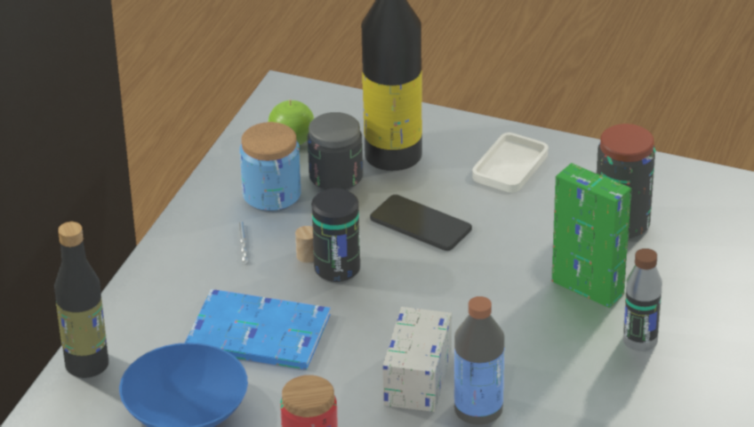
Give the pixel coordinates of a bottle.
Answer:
[643,302]

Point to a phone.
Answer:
(421, 222)

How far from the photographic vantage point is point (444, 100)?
4714 mm

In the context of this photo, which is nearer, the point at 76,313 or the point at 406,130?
the point at 76,313

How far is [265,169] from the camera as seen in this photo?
10.898ft

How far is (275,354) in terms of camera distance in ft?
10.180

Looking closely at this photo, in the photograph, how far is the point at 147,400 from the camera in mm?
3040

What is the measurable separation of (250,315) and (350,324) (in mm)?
139

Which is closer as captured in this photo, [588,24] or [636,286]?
[636,286]

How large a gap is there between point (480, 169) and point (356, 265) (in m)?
0.309

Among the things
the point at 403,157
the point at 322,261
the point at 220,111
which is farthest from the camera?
the point at 220,111

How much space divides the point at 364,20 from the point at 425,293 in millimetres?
415

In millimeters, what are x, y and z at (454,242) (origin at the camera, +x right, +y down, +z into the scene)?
(112, 41, 3296)

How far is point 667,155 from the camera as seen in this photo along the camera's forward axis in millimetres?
3467

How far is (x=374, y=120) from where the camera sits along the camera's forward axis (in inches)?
133.91

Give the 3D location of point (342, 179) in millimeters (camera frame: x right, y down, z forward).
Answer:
(-51, -51, 3391)

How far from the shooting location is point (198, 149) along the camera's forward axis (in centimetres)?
459.1

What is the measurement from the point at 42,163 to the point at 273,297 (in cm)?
58.1

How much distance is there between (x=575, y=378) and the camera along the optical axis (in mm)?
3073
